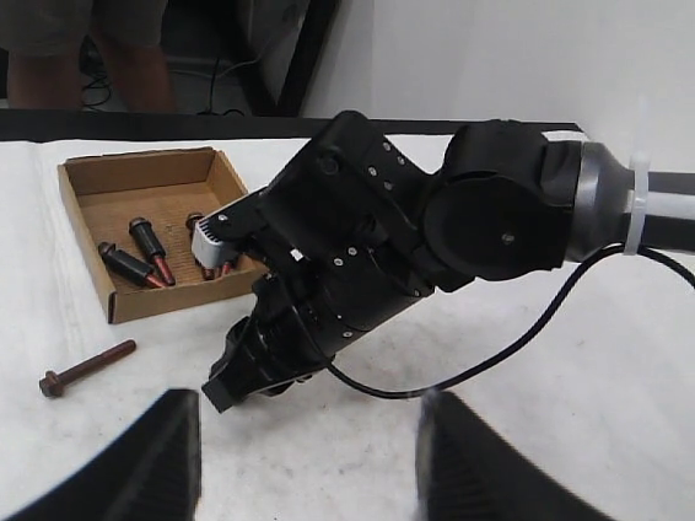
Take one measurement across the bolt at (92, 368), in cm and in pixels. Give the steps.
Real size: about 6.8 cm
Edges: (40, 389), (128, 355)
Apparent size = sqrt((128 - 40)^2 + (389 - 355)^2) = 94 px
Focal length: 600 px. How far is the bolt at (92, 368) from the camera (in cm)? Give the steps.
Depth = focal length * real size / apparent size = 600 * 6.8 / 94 = 43.4 cm
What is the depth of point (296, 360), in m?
0.37
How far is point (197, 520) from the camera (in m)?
0.40
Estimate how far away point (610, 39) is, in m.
0.88
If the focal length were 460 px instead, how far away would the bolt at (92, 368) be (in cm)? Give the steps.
Depth = focal length * real size / apparent size = 460 * 6.8 / 94 = 33.3 cm
